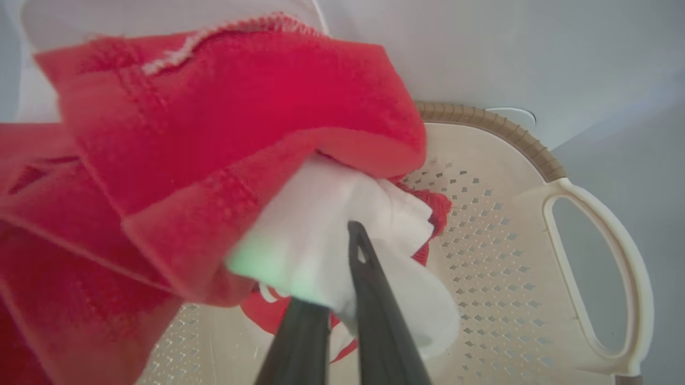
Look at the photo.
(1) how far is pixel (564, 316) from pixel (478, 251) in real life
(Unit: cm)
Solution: 7.8 centimetres
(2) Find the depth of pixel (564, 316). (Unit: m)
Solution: 0.158 metres
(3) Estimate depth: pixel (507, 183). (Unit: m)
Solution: 0.196 metres
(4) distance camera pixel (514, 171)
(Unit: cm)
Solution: 18.8 centimetres
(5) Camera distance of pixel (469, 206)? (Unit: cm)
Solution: 23.0 centimetres
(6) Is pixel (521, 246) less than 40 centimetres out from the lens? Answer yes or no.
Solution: yes
